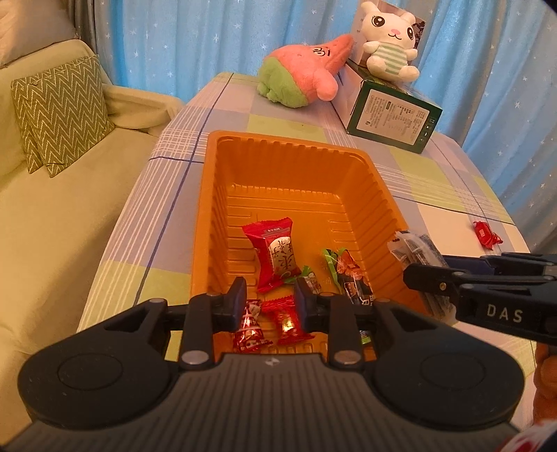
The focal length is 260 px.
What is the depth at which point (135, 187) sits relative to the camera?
0.994 ft

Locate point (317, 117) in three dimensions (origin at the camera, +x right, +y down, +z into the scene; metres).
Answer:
(0.098, -0.221, 0.523)

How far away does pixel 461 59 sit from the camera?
1.816 feet

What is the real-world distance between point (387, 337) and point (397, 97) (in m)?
0.507

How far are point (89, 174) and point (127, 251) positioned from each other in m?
0.724

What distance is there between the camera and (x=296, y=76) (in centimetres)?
46.7

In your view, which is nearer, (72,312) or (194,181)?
(194,181)

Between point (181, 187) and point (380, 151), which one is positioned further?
point (380, 151)

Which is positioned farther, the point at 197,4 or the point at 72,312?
the point at 197,4

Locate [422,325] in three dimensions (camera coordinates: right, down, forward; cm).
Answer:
(5.1, 3.6, 7.2)

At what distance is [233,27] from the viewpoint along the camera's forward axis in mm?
710

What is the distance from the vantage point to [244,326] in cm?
20.1

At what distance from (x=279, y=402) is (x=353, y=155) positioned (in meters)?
0.330

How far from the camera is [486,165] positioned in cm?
73.9

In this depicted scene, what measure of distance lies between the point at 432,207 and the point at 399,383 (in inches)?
17.26

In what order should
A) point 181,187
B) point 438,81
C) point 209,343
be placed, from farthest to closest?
point 438,81
point 181,187
point 209,343

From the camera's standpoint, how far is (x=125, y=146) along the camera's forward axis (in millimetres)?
869

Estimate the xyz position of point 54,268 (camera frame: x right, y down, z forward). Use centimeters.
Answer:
(-59.0, 13.1, 51.2)

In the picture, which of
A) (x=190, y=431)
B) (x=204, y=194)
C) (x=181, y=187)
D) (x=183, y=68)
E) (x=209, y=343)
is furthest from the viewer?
(x=183, y=68)

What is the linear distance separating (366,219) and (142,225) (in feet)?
0.858

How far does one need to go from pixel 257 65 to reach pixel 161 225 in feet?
2.440

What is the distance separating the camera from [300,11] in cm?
64.0

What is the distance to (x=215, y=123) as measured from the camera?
426 millimetres
